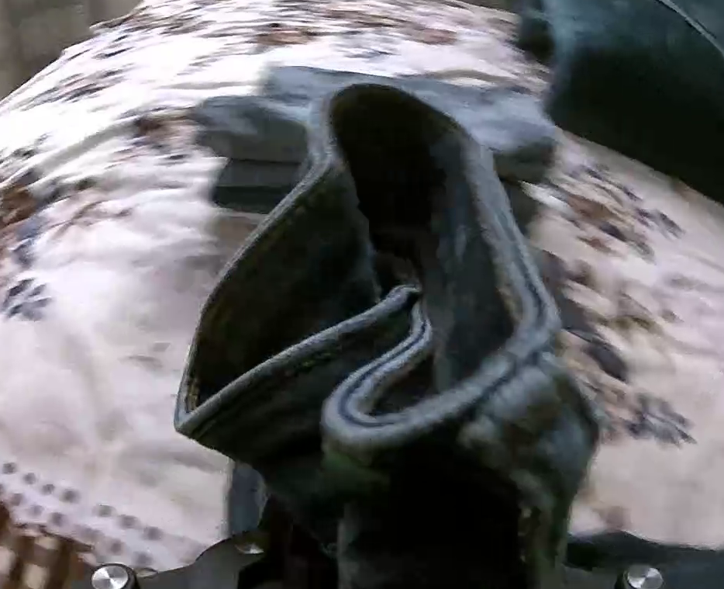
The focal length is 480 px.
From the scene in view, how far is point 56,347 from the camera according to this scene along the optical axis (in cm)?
34.4

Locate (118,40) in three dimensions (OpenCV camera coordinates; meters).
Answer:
(-0.604, -0.640, 0.949)

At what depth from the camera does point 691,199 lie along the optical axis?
0.579 m

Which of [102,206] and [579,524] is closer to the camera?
[579,524]

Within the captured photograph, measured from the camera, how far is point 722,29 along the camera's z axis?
532 millimetres

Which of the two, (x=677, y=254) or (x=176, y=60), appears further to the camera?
(x=176, y=60)

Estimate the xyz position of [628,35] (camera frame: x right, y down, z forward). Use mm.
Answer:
(416, -419, 586)

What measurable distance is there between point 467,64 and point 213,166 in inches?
22.68

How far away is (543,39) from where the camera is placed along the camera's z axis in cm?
86.7

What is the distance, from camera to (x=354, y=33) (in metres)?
0.934

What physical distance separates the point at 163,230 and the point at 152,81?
451 millimetres

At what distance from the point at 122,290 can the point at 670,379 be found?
0.496 meters

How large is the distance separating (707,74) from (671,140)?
0.130 metres

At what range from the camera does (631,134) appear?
633 mm

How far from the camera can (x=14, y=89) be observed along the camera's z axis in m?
1.485

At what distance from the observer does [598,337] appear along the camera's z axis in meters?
0.378

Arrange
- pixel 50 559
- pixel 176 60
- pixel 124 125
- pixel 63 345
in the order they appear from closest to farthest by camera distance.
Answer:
pixel 50 559 → pixel 63 345 → pixel 124 125 → pixel 176 60

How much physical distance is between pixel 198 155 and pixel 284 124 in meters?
0.207

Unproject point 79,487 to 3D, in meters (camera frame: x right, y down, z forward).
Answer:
(-0.193, 0.127, 0.262)

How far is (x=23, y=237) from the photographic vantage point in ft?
1.434

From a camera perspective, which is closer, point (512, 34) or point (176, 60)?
point (176, 60)

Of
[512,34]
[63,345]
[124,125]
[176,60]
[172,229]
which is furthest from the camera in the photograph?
[512,34]

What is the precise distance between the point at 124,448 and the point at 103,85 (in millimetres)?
736
